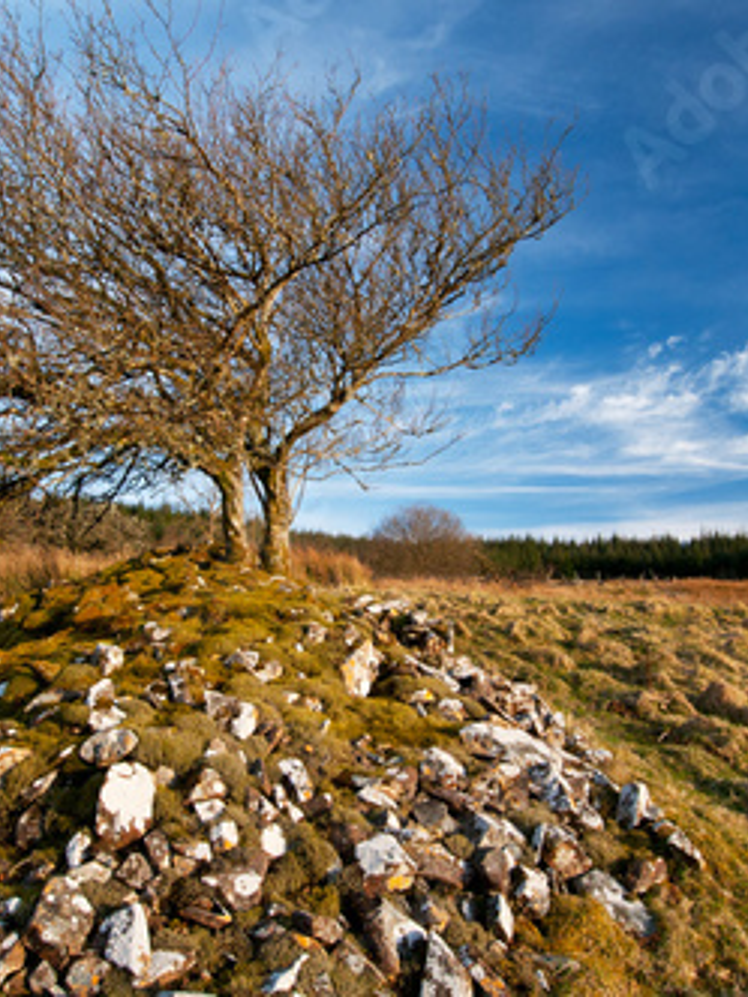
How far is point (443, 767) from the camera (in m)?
3.629
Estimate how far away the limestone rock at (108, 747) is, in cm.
309.4
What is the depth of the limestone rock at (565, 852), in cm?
332.0
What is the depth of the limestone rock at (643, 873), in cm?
336.9
